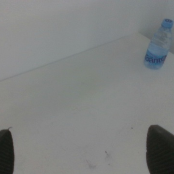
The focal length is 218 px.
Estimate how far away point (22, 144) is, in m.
0.521
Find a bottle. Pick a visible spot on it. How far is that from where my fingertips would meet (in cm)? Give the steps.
Where the fingertips would meet: pixel (82, 140), depth ≈ 11.9 cm
Bottle: pixel (158, 44), depth ≈ 67.7 cm
Ahead = object depth - fingertip depth = 67.7 - 11.9 = 55.8 cm
Right of the fingertips ≈ 25.3 cm
Down from the fingertips ≈ -16.3 cm
Total distance = √(ahead² + right² + down²) = √(55.8² + 25.3² + (-16.3)²) = 63.4 cm
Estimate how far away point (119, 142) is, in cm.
53.4
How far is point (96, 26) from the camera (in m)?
0.758
